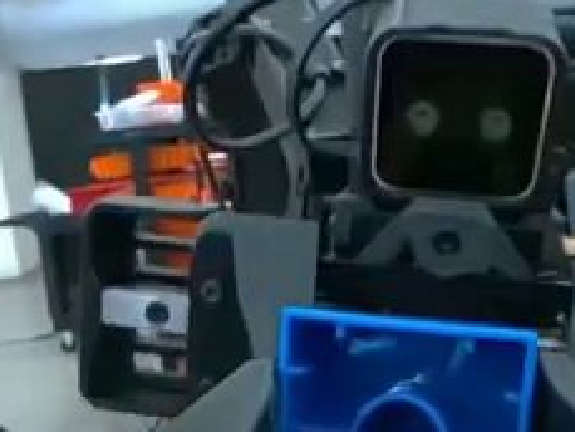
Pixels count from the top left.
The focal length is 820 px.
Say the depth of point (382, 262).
~21.1 cm
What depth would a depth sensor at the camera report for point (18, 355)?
~433.4 cm
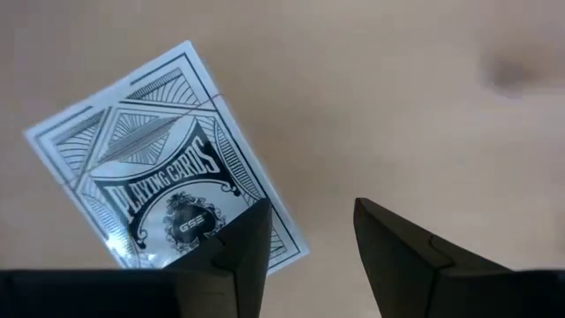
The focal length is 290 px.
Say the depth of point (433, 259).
~6.0 cm
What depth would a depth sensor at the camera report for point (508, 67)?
~11.9 cm
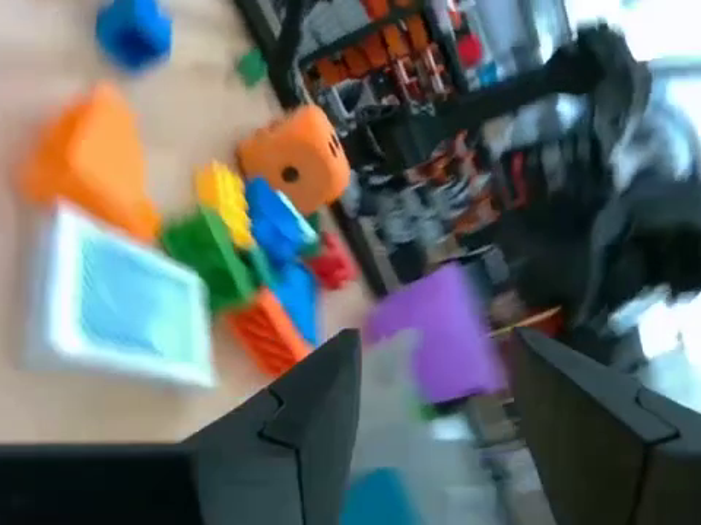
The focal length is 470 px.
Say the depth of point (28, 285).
~20.5 cm
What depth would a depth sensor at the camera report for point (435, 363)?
~55.7 cm
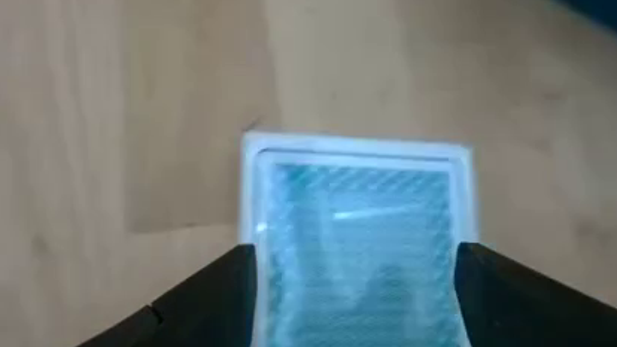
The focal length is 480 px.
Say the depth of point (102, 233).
~13.3 cm
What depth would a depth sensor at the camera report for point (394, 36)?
~16.9 cm
